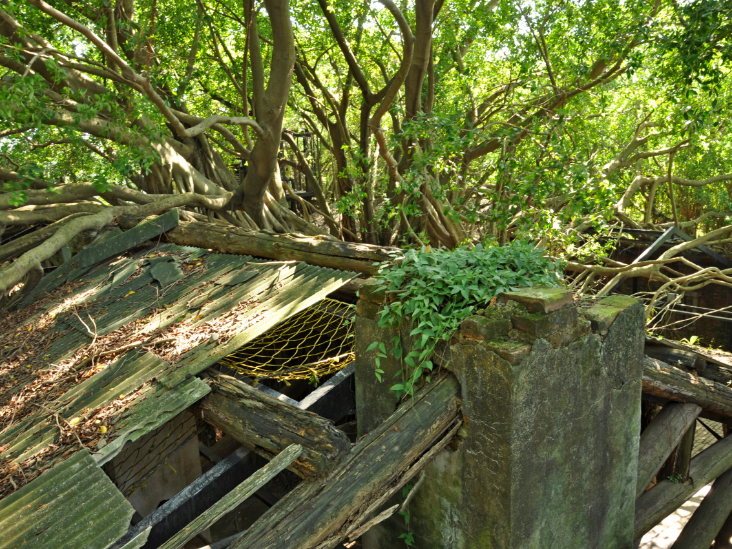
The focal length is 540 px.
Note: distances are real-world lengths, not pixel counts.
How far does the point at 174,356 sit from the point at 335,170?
12.6 m

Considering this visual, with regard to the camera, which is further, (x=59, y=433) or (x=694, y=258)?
(x=694, y=258)

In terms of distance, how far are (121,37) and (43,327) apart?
601 centimetres

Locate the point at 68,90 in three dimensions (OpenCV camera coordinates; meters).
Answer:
(-4.04, -2.49, 7.52)

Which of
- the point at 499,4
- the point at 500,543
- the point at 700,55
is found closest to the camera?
the point at 500,543

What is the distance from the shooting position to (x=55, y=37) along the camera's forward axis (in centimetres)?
993

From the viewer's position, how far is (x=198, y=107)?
14.1 metres

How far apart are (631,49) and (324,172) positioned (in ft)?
55.1

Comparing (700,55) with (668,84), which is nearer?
(700,55)

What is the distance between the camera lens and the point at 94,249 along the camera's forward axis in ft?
22.7

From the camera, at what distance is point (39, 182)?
8.34 m

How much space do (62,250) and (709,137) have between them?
12.7 metres

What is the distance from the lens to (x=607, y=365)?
3.45 meters

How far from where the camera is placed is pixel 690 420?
478 cm

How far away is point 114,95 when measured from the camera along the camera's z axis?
829 cm

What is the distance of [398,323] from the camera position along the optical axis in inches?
136

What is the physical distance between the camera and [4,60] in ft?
22.3

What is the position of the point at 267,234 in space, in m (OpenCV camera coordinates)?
(-1.13, -0.46, 6.27)

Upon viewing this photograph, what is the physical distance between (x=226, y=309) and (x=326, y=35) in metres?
9.03

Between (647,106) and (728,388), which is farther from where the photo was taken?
(647,106)

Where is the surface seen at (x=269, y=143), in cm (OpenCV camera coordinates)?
(-151, -207, 863)

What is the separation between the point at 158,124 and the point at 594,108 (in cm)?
933

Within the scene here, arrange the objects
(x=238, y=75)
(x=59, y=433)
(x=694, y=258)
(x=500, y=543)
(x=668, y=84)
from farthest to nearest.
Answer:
(x=694, y=258), (x=238, y=75), (x=668, y=84), (x=59, y=433), (x=500, y=543)
